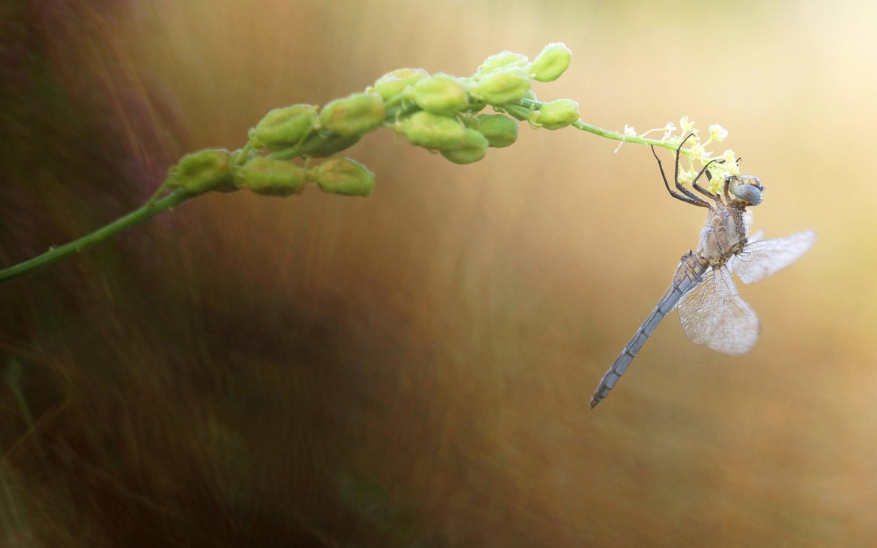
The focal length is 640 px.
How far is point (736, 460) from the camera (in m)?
0.121
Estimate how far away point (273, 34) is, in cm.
8.1
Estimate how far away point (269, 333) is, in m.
0.081
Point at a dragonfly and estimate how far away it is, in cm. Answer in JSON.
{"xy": [715, 269], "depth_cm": 10.0}
